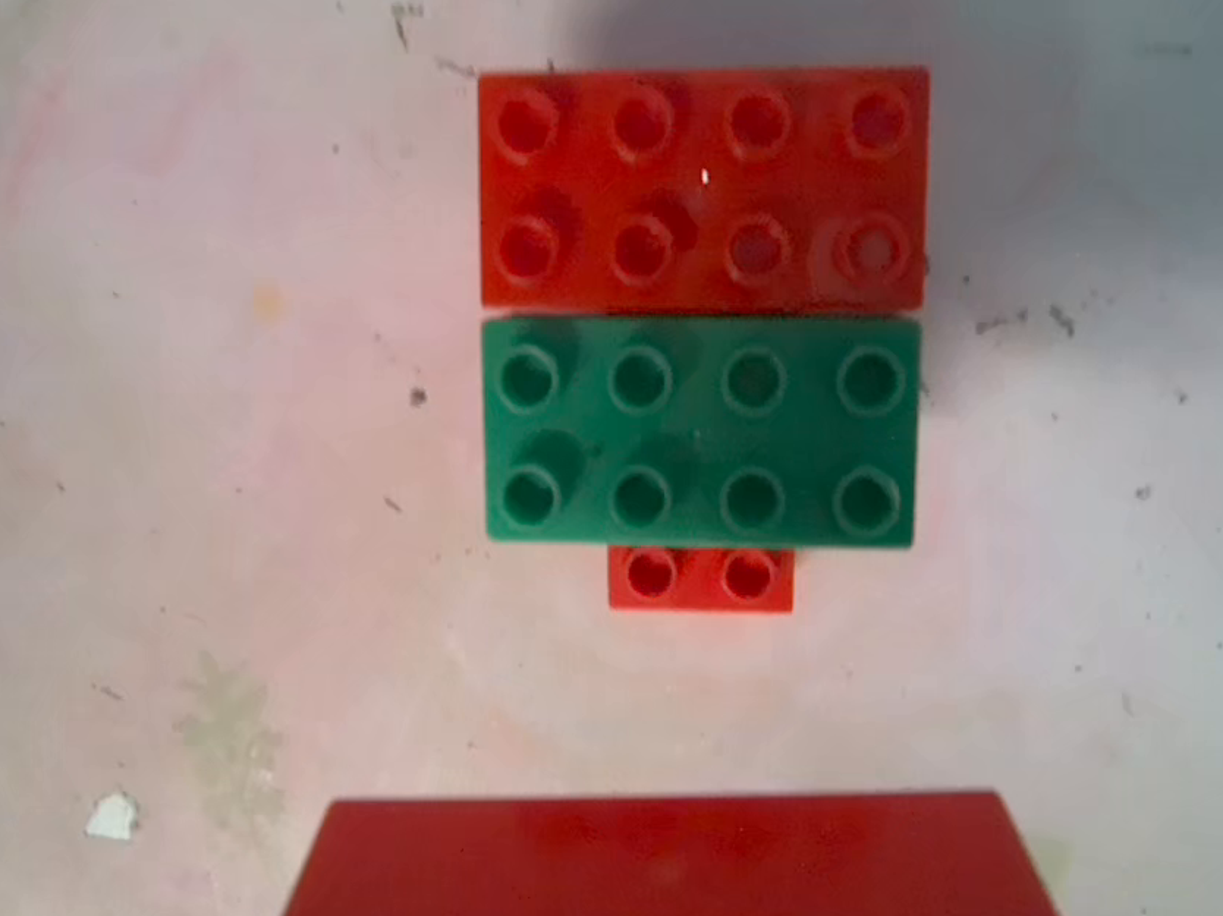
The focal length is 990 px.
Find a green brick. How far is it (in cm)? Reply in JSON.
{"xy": [653, 427], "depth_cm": 14.2}
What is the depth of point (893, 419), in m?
0.140
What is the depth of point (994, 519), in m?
0.181
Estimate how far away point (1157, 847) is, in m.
0.188
